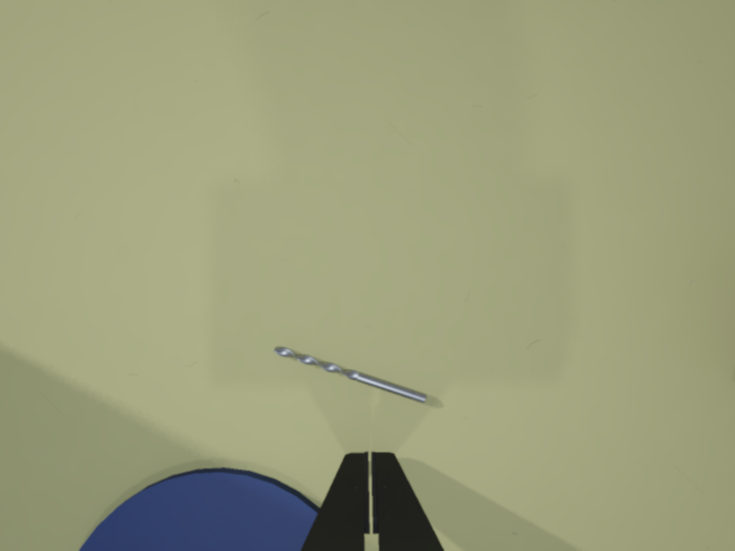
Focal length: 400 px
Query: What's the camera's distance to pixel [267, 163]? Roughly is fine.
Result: 14 cm
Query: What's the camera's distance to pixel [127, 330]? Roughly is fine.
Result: 14 cm
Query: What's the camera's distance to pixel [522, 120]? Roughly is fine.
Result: 14 cm
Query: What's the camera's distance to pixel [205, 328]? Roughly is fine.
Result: 14 cm
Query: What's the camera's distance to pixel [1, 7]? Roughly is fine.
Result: 15 cm
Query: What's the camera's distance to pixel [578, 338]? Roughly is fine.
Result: 14 cm
